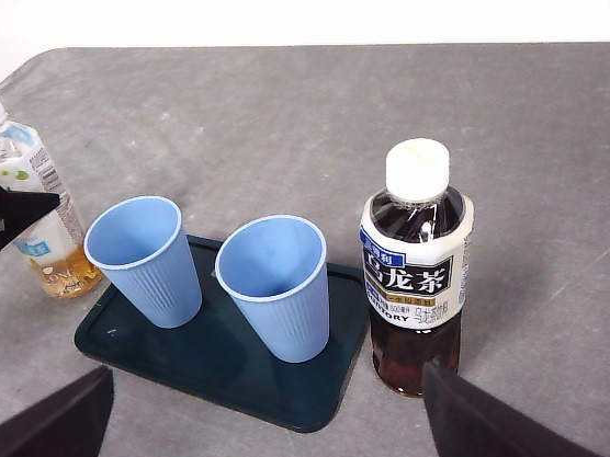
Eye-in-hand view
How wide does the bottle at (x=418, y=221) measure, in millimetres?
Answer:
57 millimetres
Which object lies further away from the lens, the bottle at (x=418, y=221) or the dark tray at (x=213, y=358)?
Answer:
The dark tray is further.
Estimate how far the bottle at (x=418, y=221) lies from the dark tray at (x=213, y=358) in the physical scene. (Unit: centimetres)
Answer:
I'd say 24.1 centimetres.
